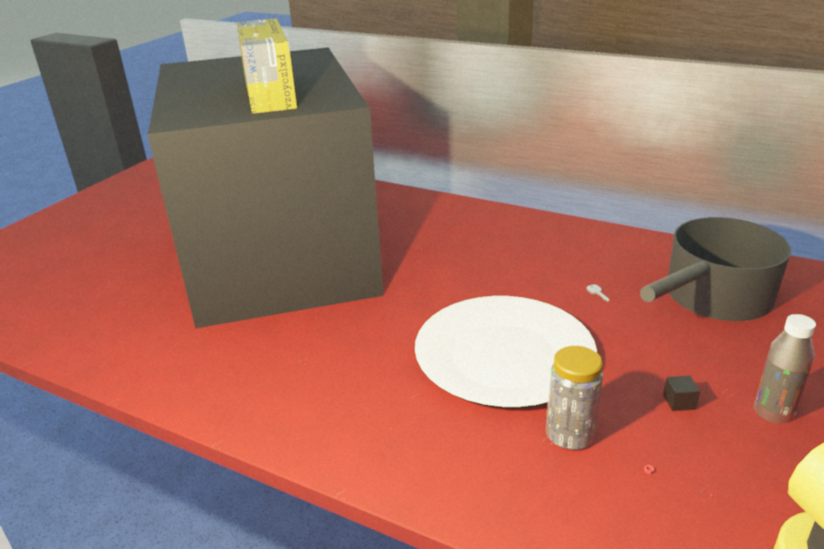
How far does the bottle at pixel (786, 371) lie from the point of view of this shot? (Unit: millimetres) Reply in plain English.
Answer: Approximately 851 millimeters.
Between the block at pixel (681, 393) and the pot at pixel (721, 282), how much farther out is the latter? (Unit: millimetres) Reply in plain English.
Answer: It's 151 millimeters farther away.
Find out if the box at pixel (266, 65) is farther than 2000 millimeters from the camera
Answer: no
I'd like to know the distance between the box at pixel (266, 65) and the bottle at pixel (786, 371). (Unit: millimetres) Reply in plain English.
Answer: Close to 785 millimeters.
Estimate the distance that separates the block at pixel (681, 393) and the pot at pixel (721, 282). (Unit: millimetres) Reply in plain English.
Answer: Approximately 237 millimeters.
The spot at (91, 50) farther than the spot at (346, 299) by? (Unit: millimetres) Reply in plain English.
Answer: That's about 800 millimeters.
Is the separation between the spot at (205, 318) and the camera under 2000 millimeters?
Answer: yes
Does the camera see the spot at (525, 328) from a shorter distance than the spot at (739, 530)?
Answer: no
